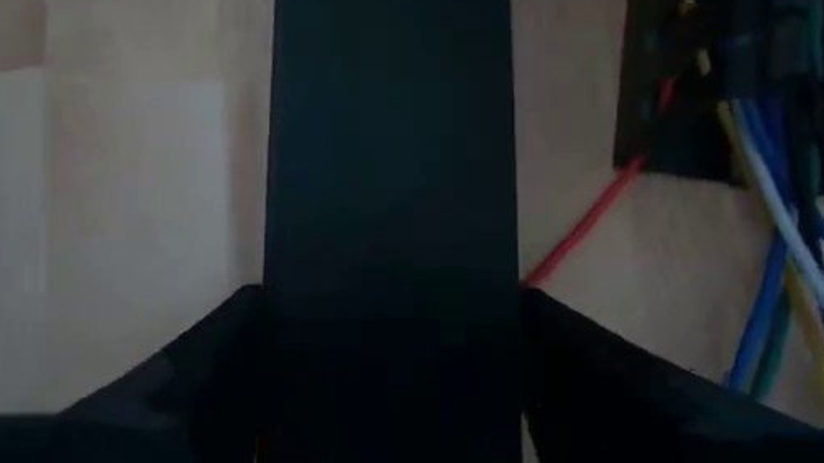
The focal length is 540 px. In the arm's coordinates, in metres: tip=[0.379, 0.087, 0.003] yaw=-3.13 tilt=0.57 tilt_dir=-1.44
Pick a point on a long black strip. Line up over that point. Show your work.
Long black strip: at (391, 440)
Spot straight below the gripper: (391, 313)
Offset right in the image ≈ 0.000 m
Offset up in the image ≈ -0.024 m
Image right, in the arm's axes = (cos(yaw), sin(yaw)) = (cos(-3.13), sin(-3.13)) = (-1.000, -0.012)
Image up, in the arm's axes = (-sin(yaw), cos(yaw)) = (0.012, -1.000)
Move = offset right * image right + offset up * image up = 0.000 * (-1.000, -0.012) + (-0.024) * (0.012, -1.000) = (0.000, 0.024) m
New position = tip + move = (0.379, 0.087) + (0.000, 0.024) = (0.379, 0.111) m
Length of the move = sqrt(0.000^2 + 0.024^2) = 0.024 m
Lined up before the move (within 0.02 m)? 0.024 >= 0.02, so no
